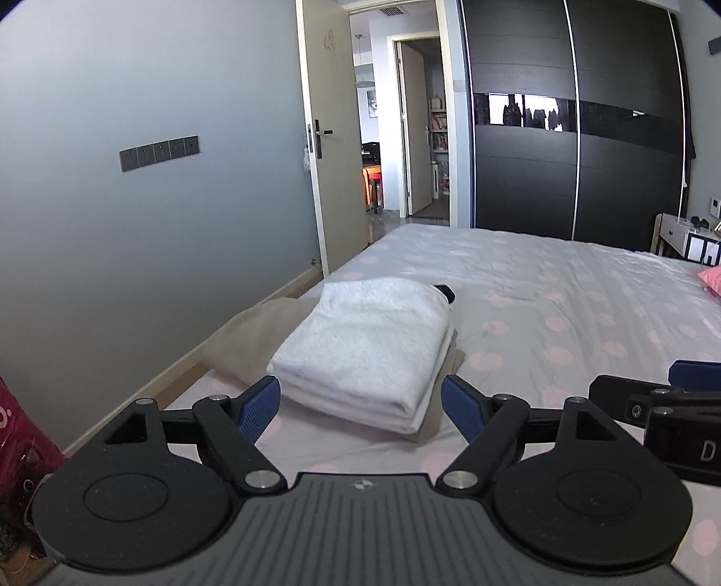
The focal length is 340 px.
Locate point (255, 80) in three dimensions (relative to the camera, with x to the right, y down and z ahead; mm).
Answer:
(-587, -1215, 1480)

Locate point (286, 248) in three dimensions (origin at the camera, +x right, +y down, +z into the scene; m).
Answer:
(-0.475, -0.336, 2.045)

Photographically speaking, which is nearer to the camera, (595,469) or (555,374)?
(595,469)

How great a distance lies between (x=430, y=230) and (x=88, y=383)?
1.73m

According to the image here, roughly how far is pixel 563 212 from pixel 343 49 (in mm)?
2049

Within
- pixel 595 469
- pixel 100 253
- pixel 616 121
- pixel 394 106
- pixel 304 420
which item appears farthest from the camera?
pixel 394 106

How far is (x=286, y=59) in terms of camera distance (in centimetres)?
159.8

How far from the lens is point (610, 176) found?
1.79 metres

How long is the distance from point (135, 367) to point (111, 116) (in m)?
1.10

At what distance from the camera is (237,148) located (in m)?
1.54

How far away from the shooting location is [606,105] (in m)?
1.58

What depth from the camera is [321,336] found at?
0.56m

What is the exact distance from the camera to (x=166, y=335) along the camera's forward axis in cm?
140.3

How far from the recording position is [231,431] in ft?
0.26

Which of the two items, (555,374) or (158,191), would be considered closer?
(555,374)

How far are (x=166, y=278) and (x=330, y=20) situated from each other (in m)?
2.06

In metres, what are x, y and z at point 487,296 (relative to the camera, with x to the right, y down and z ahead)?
(0.369, -0.019, 0.949)

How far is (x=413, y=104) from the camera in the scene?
11.349 ft

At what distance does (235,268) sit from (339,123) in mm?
1274

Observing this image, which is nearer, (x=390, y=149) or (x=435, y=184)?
(x=390, y=149)

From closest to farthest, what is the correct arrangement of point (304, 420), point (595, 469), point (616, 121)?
point (595, 469), point (304, 420), point (616, 121)

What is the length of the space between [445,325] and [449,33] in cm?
236.4

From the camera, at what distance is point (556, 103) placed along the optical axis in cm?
177.3
